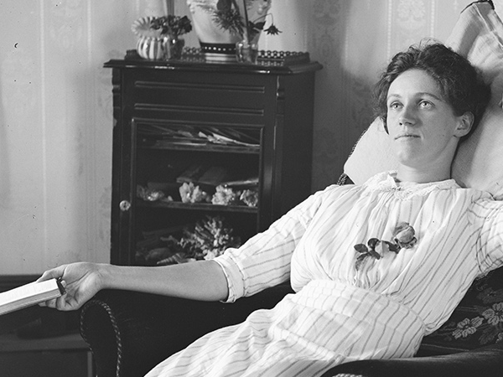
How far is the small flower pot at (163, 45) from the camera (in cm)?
432.4
